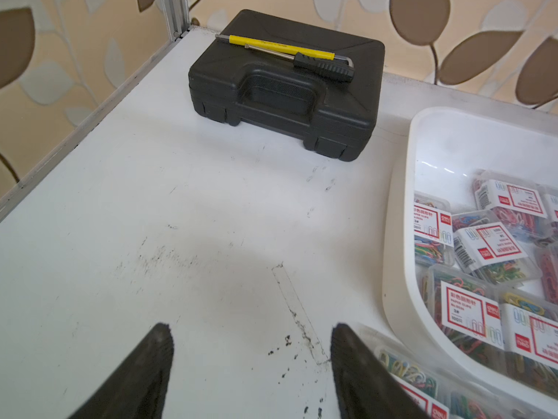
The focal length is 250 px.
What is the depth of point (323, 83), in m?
0.292
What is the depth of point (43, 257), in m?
0.239
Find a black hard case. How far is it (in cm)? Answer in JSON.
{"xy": [250, 86], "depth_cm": 31.4}
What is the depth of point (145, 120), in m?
0.343
